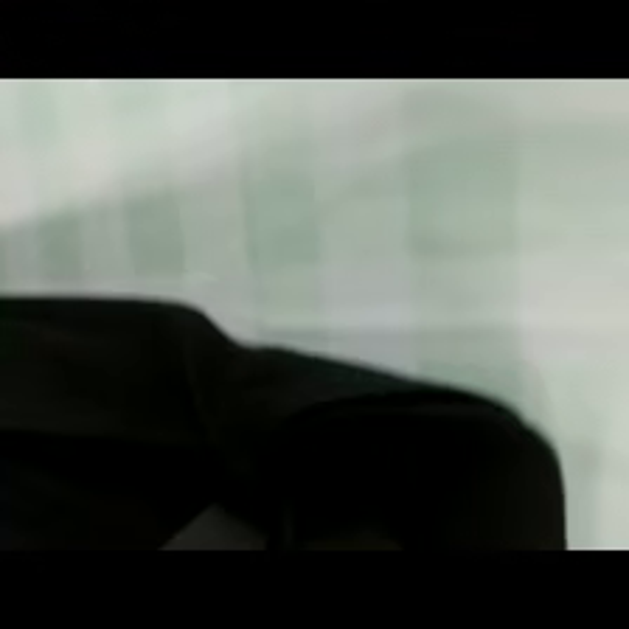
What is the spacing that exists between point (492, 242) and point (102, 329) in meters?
0.21

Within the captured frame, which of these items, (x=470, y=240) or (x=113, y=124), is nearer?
(x=470, y=240)

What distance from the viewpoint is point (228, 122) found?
0.29m

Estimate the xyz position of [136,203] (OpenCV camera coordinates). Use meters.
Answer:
(-0.070, -0.075, 0.330)

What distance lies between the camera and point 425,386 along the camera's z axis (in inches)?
9.66

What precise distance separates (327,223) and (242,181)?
0.159 ft

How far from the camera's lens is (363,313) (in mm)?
261

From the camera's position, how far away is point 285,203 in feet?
0.90

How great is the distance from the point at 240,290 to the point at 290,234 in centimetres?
3.9

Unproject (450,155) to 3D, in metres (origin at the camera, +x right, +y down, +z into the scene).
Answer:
(0.063, -0.069, 0.229)

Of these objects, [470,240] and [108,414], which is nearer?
[470,240]

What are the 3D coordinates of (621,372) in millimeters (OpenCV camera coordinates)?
(112, 7, 207)

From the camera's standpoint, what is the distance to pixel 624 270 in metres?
0.20

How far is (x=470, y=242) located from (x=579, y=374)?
0.06 m

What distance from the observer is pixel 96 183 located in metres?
0.35

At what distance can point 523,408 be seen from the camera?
229 millimetres

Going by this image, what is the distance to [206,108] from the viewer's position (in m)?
0.29

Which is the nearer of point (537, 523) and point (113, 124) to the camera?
point (537, 523)

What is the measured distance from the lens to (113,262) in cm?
34.9

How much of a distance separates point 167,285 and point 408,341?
0.442 feet

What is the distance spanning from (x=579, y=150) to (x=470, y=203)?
37mm
